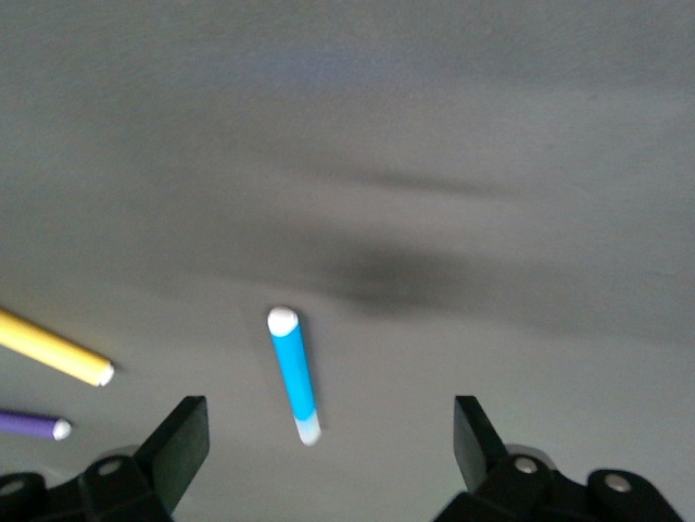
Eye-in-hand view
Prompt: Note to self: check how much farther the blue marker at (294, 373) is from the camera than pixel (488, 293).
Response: 4.2 centimeters

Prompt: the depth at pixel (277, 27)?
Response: 11.9 centimeters

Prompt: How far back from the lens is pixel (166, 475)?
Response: 12.0 centimeters

